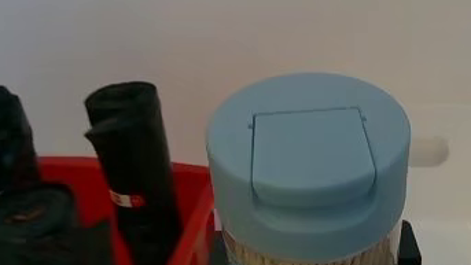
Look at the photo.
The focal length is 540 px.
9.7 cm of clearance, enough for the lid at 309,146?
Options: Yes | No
Yes
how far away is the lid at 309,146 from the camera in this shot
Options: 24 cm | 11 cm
11 cm
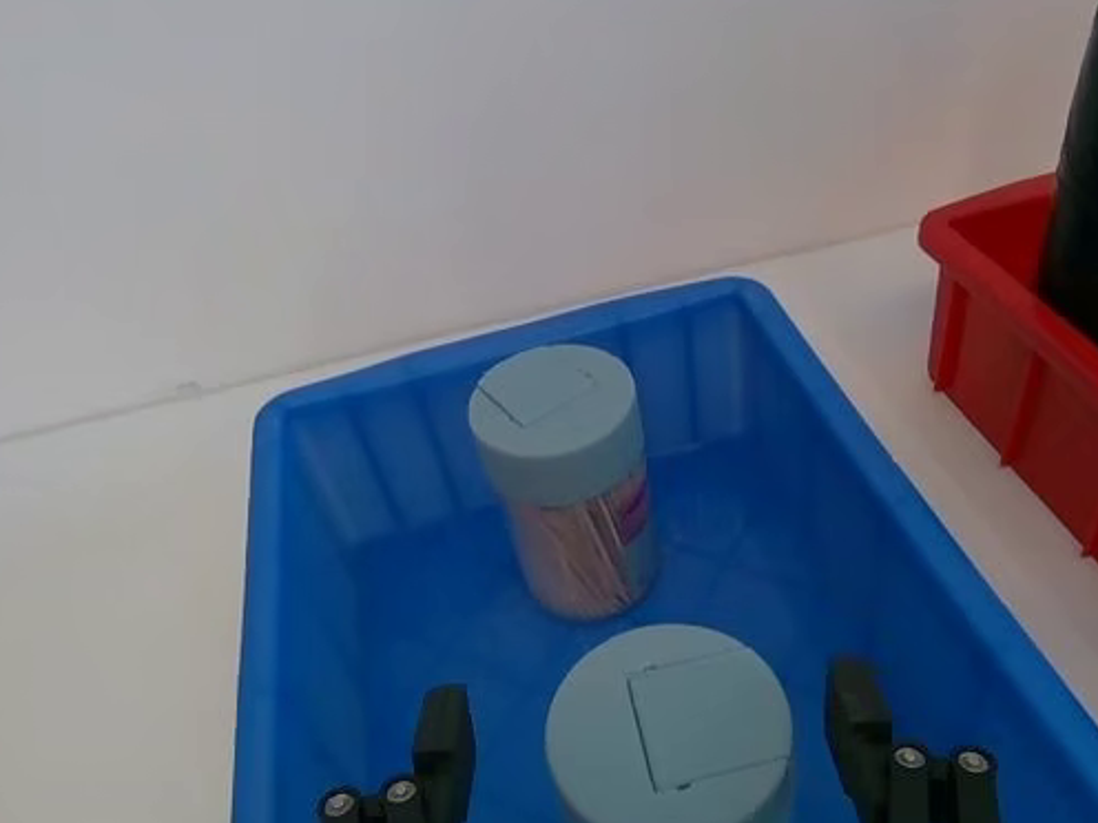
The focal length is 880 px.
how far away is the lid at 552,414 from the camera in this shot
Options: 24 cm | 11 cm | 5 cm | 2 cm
24 cm
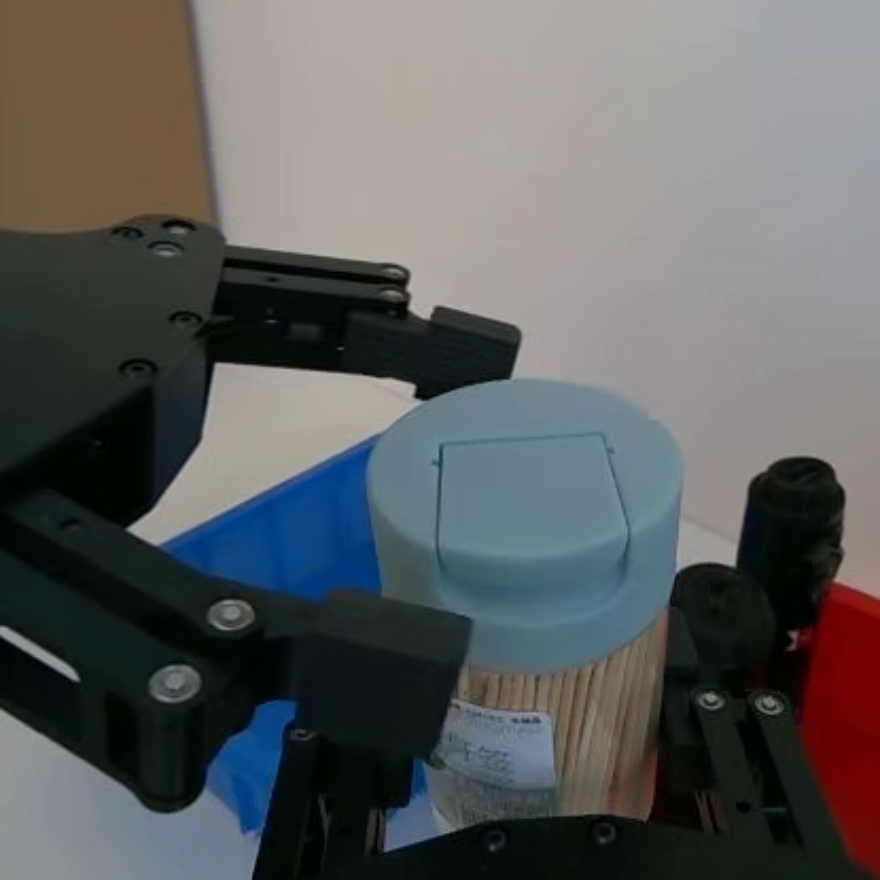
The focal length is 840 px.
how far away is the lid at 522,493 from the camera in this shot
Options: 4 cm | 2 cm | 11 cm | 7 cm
11 cm
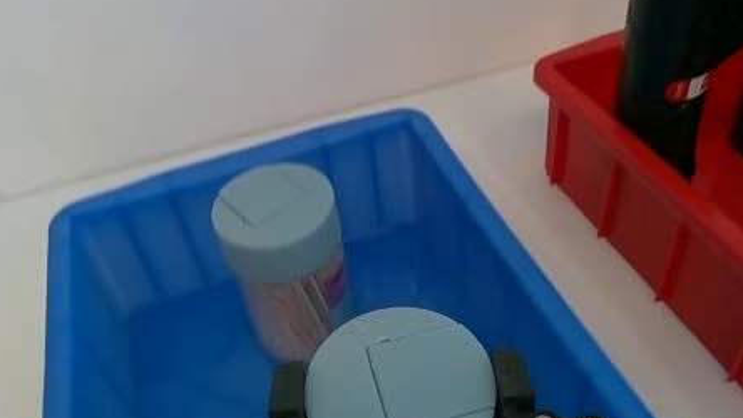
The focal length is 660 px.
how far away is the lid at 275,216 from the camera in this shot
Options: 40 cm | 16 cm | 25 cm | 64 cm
25 cm
